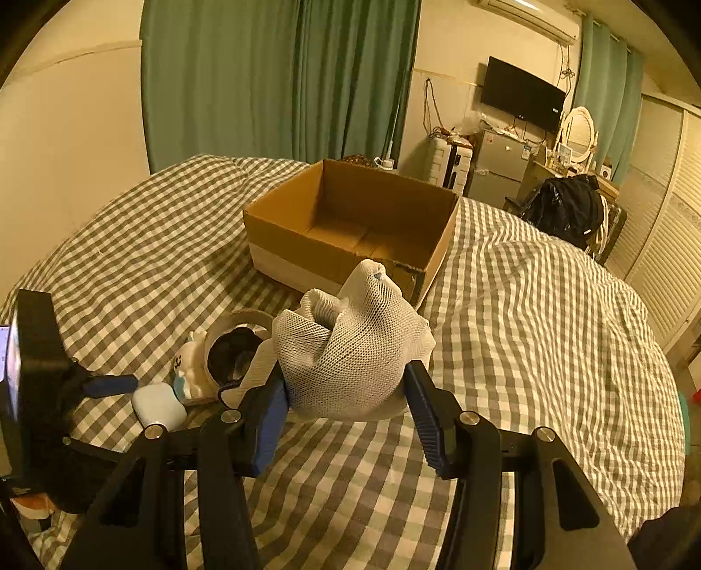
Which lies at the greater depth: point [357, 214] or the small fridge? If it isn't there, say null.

The small fridge

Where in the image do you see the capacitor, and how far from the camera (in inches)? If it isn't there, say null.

null

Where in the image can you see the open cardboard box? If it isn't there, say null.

[355, 228]

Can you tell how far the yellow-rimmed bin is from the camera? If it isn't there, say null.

null

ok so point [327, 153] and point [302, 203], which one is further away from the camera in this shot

Point [327, 153]

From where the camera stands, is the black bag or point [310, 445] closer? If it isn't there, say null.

Point [310, 445]

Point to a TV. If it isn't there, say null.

[520, 100]

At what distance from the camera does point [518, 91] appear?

55.8 inches

